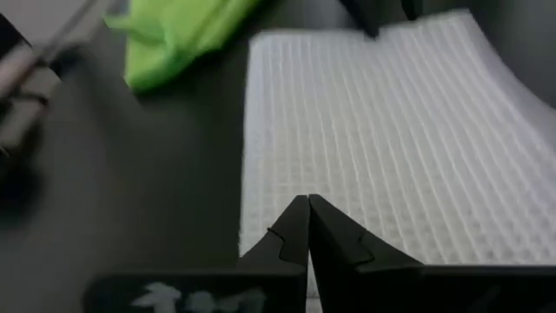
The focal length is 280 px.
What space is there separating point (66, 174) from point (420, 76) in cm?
25.6

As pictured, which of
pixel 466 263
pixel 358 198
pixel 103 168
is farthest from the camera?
pixel 103 168

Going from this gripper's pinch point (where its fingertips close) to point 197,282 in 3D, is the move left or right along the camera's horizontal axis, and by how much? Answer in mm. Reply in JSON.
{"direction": "left", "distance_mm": 21}

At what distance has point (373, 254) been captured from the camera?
0.202ft

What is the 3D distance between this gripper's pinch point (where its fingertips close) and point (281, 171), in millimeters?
63

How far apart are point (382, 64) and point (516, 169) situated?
0.362ft

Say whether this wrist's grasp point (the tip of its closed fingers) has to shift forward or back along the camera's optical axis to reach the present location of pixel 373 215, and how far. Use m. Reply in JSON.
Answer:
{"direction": "forward", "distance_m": 0.038}

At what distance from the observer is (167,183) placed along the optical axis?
17.7 cm

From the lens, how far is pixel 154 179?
181 mm

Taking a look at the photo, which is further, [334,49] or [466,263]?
[334,49]

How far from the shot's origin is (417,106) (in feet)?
0.606

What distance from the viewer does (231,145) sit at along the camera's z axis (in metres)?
0.188

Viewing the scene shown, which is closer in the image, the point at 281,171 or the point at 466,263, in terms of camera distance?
the point at 466,263

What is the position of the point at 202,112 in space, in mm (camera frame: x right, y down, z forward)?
(-57, -34, 210)

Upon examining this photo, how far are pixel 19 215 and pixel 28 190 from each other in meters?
0.018

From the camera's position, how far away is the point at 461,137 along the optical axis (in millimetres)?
167

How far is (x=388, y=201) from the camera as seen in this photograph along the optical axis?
0.151 meters

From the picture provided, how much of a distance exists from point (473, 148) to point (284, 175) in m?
0.111

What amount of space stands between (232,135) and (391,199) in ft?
0.355

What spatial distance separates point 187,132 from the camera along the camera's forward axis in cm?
20.0

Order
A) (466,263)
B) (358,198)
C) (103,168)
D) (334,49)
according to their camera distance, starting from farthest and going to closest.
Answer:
1. (334,49)
2. (103,168)
3. (358,198)
4. (466,263)

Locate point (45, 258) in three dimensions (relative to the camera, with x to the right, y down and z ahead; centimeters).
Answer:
(-13.3, 5.7, 15.8)

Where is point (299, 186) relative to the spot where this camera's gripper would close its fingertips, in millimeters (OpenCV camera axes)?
(1, -2, 54)

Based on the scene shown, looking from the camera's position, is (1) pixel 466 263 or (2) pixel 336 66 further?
(2) pixel 336 66

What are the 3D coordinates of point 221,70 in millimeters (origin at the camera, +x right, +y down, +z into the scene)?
(-49, -73, 236)

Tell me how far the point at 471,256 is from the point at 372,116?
9.6 centimetres

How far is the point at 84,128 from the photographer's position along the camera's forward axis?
0.713 ft
